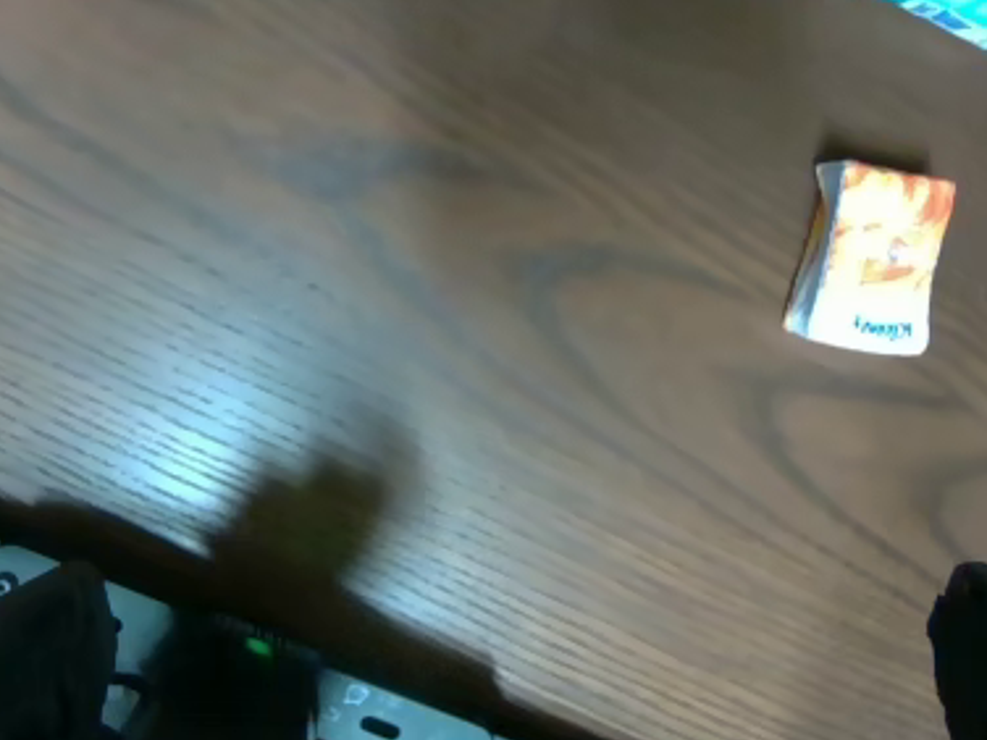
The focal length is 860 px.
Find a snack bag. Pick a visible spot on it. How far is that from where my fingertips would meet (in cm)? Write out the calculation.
Where the fingertips would meet: at (506, 616), depth ≈ 9.5 cm
Snack bag: at (885, 211), depth ≈ 33.6 cm
Forward = object depth − fingertip depth = 33.6 − 9.5 = 24.1 cm
Right of the fingertips ≈ 14.8 cm
Down from the fingertips ≈ -7.5 cm
Distance = √(forward² + right² + down²) = √(24.1² + 14.8² + (-7.5)²) = 29.3 cm
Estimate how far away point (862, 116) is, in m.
0.368
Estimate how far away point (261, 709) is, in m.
0.314
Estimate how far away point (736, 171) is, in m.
0.359
